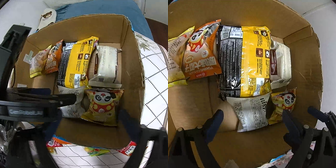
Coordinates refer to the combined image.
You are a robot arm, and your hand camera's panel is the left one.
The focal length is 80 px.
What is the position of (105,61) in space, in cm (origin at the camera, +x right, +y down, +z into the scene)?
(4.8, -5.1, 17.1)

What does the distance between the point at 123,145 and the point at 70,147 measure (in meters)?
0.218

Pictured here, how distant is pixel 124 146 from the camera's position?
74 mm

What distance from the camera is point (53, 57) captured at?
0.218 m

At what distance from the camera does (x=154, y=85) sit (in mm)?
149

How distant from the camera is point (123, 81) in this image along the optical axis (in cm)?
16.9

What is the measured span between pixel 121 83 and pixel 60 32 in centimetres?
22.1

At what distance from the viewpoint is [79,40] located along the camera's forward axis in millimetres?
227

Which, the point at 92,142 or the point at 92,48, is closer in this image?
the point at 92,142

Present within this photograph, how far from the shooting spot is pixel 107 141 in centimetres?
9.7

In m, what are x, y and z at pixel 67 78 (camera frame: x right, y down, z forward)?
(-0.041, -0.013, 0.197)

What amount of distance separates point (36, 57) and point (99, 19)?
221 millimetres

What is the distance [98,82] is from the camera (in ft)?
0.594

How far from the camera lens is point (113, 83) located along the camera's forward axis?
178 millimetres

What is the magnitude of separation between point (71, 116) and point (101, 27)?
235 mm

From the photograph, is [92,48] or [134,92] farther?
[92,48]

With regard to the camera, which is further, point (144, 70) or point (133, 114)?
point (144, 70)
